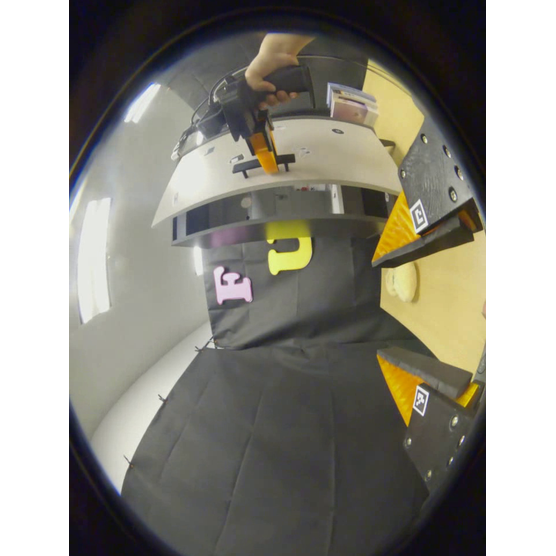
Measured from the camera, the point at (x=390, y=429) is 16 in away.
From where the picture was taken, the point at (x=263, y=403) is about 30 in away.
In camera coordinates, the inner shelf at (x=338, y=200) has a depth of 21 in.
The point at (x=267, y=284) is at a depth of 49 in.
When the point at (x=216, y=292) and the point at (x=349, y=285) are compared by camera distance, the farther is the point at (x=216, y=292).
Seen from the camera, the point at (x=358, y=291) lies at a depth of 41 in.
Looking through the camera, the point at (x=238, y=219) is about 35 in away.
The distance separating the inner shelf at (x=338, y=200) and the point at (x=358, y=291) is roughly 28 in.
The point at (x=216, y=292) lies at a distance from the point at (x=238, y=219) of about 30 in.
